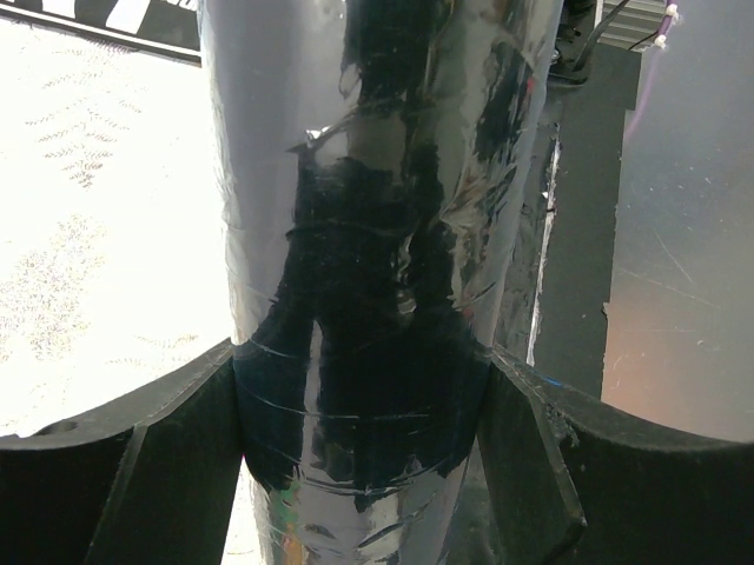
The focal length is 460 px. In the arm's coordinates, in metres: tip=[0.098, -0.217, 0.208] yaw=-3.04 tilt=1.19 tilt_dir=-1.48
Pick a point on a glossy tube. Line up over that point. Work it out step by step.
Glossy tube: at (375, 120)
Where the gripper would land: (363, 342)
Error right in the image: about -0.001 m
Error up in the image: about 0.013 m
Image right, in the arm's axes = (cos(yaw), sin(yaw)) = (cos(-3.04), sin(-3.04)) = (-0.995, -0.101)
Image up, in the arm's axes = (-sin(yaw), cos(yaw)) = (0.101, -0.995)
Move = error right * image right + error up * image up = -0.001 * (-0.995, -0.101) + 0.013 * (0.101, -0.995) = (0.002, -0.013) m
Goal = tip + move = (0.098, -0.217) + (0.002, -0.013) = (0.100, -0.230) m
Distance to move = sqrt(0.002^2 + (-0.013)^2) = 0.013 m
Lined up to begin with (within 0.02 m)? 0.013 < 0.02, so yes
